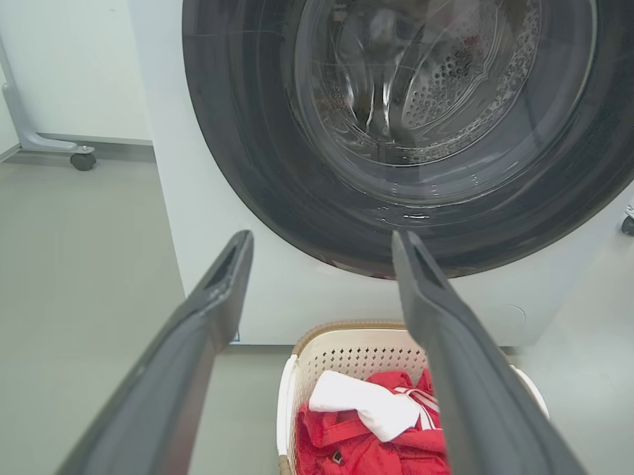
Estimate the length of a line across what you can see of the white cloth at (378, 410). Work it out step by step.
True size ~ 13.1 cm
Edge pixels: (316, 383), (412, 426)
Size in pixels = sqrt((412 - 316)**2 + (426 - 383)**2) = 105 px
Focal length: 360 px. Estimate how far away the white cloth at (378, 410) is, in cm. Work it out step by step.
Depth = focal length * true size / size in pixels = 360 * 13.1 / 105 = 44.9 cm
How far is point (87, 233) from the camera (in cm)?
82.7
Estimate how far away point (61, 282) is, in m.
0.70
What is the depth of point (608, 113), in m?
0.36
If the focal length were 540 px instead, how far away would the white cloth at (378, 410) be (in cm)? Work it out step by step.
Depth = focal length * true size / size in pixels = 540 * 13.1 / 105 = 67.4 cm
